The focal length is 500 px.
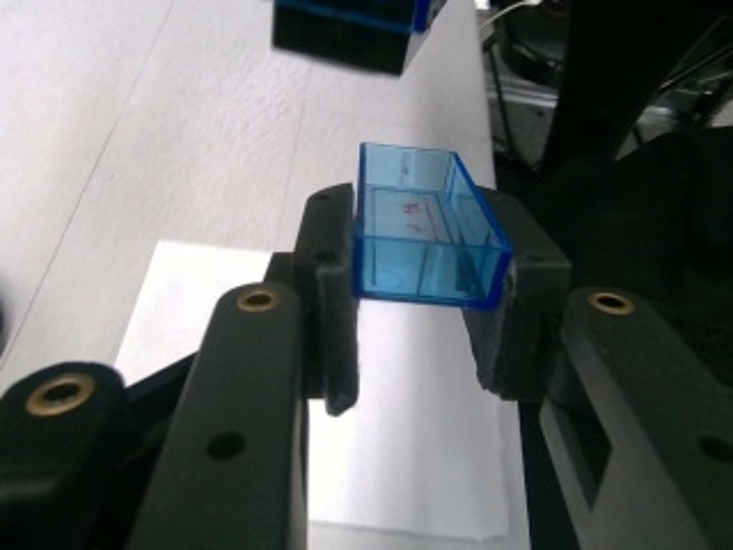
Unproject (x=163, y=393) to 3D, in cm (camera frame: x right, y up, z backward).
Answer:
(-3.0, -1.7, -7.3)

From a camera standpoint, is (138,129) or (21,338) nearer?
(21,338)

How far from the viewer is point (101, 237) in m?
0.219

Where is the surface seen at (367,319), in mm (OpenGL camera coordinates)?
(1, -19, -213)

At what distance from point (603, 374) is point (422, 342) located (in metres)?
0.147

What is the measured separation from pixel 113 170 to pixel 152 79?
0.067m

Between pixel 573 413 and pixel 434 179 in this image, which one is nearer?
pixel 573 413

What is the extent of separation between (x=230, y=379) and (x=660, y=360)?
56 mm

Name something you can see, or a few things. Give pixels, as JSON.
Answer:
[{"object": "clear blue cap", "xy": [422, 234]}]

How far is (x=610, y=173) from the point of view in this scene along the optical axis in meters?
0.307

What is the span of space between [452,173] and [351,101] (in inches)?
6.86

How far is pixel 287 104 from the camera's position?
276mm

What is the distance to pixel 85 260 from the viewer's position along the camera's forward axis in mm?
212

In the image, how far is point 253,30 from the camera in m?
0.305

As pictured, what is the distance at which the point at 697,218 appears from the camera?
281mm

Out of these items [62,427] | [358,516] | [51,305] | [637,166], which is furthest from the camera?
[637,166]

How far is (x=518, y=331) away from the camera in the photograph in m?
0.088

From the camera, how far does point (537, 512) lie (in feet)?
0.611
